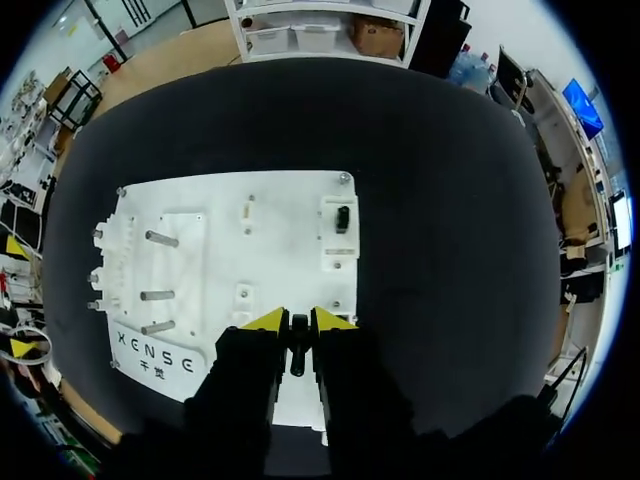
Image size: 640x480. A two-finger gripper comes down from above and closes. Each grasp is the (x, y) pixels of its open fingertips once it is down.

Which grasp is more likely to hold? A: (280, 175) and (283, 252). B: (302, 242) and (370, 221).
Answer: B

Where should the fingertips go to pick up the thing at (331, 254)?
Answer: [[306, 230], [368, 230]]

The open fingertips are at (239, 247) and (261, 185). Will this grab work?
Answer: Yes

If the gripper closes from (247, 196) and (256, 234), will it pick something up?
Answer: Yes

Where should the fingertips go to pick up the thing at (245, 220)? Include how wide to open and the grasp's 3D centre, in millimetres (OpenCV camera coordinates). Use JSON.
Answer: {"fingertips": [[234, 211], [267, 219]], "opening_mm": 33, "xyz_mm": [-52, -17, 184]}

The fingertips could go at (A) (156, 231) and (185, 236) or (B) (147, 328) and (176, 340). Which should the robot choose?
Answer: A

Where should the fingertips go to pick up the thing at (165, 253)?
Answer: [[144, 279], [202, 289]]

